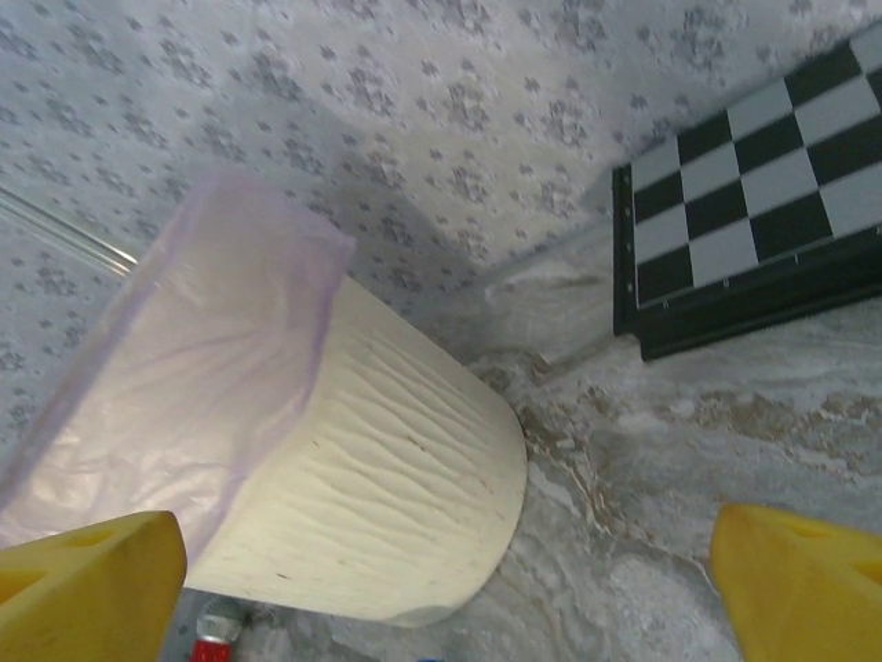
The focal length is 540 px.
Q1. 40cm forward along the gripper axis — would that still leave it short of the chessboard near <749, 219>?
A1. No.

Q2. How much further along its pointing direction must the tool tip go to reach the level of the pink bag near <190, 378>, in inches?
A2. 5.7in.

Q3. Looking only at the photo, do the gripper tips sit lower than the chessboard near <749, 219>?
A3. Yes.

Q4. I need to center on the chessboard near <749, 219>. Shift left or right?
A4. Right.

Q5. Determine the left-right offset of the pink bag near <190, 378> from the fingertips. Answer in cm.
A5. Left by 11.6cm.

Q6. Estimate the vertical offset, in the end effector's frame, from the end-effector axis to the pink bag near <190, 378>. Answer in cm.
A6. Down by 5.3cm.

